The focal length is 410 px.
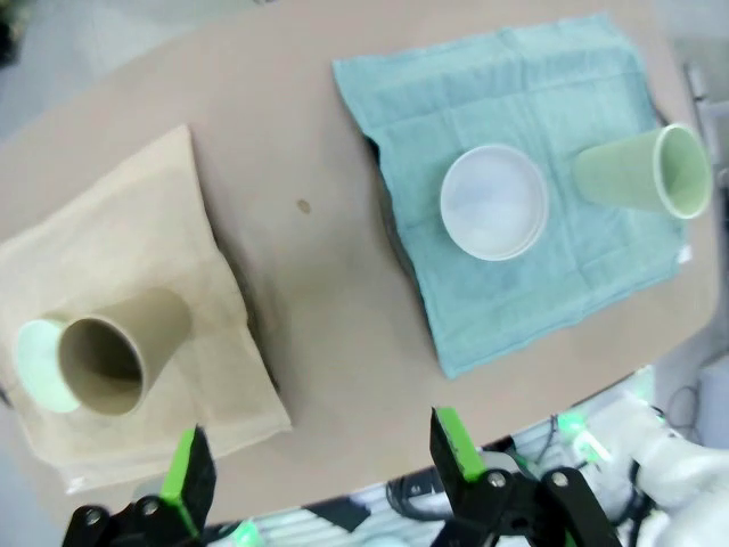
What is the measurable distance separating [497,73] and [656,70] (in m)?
0.291

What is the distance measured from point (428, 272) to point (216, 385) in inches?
10.45

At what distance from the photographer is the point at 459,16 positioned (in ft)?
1.314

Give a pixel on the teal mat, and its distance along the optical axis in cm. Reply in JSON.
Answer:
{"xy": [501, 108], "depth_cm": 41.4}

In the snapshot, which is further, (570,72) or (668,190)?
(570,72)

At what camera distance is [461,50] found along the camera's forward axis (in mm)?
406

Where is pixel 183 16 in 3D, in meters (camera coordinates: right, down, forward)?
(-0.570, -0.884, 1.099)

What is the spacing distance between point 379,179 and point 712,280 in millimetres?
566

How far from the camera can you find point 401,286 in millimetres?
451

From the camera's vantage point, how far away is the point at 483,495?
0.322ft

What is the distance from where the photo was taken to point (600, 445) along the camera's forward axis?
1.976 feet

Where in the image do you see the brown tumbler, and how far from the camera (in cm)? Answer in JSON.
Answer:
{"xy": [115, 354], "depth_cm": 35.8}

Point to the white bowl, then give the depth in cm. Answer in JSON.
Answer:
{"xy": [492, 204], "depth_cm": 42.6}

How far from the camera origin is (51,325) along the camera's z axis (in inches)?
15.32

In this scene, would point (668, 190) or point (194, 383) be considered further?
point (194, 383)

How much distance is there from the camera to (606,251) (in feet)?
1.459

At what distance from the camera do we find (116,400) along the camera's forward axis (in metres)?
0.305

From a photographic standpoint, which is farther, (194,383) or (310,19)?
(194,383)

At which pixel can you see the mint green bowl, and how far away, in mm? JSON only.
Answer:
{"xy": [34, 365], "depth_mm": 396}

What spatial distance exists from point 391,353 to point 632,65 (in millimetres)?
487

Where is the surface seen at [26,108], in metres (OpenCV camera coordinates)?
(-1.228, -0.646, 1.097)

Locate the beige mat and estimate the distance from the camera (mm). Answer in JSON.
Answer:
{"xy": [137, 239], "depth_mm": 409}

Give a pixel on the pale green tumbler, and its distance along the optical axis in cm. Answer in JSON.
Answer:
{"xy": [648, 173], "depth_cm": 29.1}
